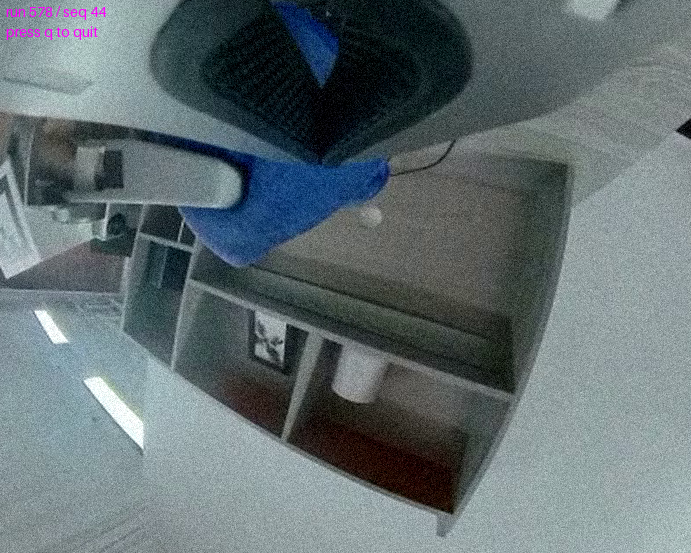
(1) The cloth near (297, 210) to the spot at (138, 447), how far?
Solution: Best guess: 227.9 centimetres.
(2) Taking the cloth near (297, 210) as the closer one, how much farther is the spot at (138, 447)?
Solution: The gap is 121.0 centimetres.
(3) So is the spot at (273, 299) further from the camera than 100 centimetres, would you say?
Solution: no
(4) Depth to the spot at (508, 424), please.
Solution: Estimated at 30.1 centimetres.
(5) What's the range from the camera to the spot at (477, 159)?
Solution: Close to 39.5 centimetres.
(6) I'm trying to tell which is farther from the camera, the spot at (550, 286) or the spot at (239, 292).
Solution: That's the spot at (239, 292).
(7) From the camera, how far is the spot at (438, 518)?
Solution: The camera is 32.2 centimetres from the spot at (438, 518).
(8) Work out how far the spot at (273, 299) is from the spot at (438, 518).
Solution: Around 51.9 centimetres.
